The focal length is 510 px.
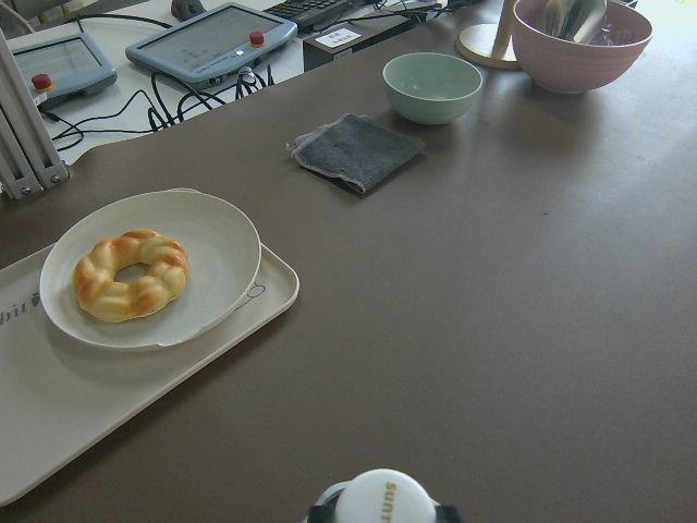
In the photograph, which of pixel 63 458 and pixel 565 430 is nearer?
pixel 63 458

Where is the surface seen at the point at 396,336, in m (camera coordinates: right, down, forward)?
(0.043, 0.065, 0.456)

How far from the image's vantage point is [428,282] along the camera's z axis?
501mm

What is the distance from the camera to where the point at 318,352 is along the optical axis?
1.452ft

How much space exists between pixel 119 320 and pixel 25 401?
3.63 inches

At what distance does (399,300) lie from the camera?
485 millimetres

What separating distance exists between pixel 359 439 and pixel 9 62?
48.8cm

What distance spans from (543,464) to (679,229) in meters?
0.342

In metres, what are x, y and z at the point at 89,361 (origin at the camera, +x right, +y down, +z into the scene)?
(-0.220, 0.082, 0.429)

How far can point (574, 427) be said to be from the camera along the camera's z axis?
1.315ft

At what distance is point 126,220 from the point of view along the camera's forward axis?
530 mm

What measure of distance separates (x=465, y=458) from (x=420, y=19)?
97.7 cm

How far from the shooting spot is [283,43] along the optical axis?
108.6 cm

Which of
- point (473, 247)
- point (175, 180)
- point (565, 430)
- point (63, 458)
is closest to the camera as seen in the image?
point (63, 458)

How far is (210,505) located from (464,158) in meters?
0.485

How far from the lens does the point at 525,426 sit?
40.1 centimetres

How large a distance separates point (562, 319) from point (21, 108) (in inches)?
22.85

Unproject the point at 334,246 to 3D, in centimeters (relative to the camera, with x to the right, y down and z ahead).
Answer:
(-1.5, -1.9, 53.3)

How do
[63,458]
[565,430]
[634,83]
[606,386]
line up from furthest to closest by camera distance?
[634,83] → [606,386] → [565,430] → [63,458]

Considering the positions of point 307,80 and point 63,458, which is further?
point 307,80

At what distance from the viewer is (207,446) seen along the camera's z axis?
384mm

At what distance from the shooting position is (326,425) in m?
0.397

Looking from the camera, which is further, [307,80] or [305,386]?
[307,80]
